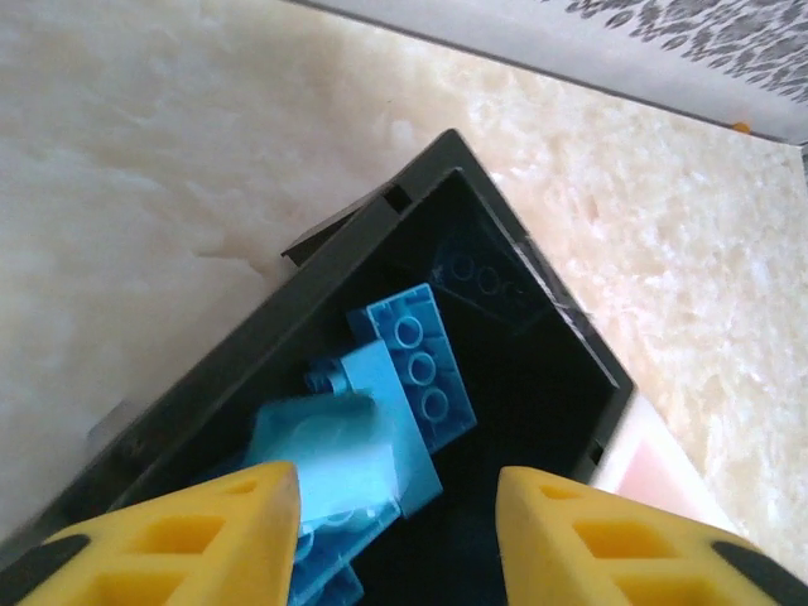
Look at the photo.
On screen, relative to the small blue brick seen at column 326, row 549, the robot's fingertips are higher.
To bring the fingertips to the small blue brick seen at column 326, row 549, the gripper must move 22 mm to the left, 60 mm down and 33 mm forward.
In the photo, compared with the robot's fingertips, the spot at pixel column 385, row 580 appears lower.
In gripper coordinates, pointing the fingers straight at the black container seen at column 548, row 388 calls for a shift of 59 mm to the right and 43 mm down.
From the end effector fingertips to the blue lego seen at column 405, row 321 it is 103 mm.
